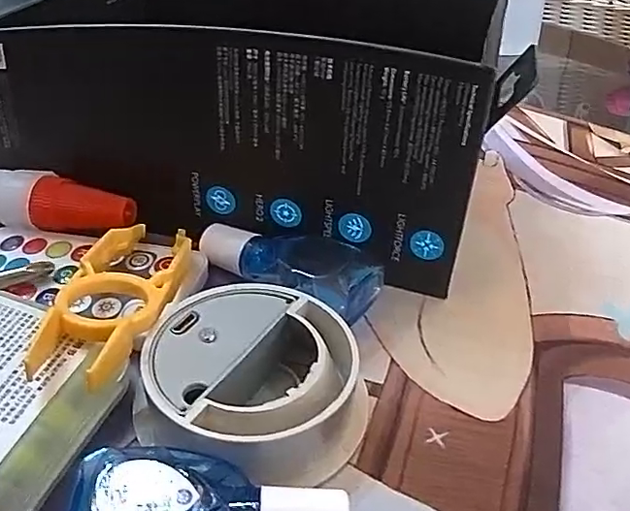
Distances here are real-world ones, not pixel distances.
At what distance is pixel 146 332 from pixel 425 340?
76 mm

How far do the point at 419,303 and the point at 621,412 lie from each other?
0.221ft

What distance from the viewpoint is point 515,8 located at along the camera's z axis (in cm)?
40.2

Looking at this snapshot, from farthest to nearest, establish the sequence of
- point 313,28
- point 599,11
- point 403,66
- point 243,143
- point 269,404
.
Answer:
1. point 599,11
2. point 313,28
3. point 243,143
4. point 403,66
5. point 269,404

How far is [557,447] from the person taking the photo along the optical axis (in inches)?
5.31

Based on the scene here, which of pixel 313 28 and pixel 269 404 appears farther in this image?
pixel 313 28

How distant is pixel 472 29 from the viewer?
0.235 metres

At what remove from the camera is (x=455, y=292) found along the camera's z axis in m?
0.182

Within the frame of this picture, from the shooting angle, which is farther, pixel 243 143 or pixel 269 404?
pixel 243 143

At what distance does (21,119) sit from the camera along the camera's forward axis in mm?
188

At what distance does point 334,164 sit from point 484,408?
3.03 inches

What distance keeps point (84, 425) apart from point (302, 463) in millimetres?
49

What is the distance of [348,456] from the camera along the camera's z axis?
0.130 meters

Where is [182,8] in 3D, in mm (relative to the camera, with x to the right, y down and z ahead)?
(-63, -123, 269)

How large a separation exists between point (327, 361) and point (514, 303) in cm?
7.7

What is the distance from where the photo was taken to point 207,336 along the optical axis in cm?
13.7

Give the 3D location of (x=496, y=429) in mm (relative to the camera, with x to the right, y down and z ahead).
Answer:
(46, 42, 139)

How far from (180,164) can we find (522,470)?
0.430ft

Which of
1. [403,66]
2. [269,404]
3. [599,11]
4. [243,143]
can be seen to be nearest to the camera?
[269,404]

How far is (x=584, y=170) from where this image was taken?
26.2 cm

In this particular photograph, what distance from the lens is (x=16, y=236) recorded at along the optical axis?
0.187 metres

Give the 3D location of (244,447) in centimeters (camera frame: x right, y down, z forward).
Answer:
(-1.4, 3.8, 11.3)

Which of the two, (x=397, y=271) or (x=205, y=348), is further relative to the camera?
(x=397, y=271)
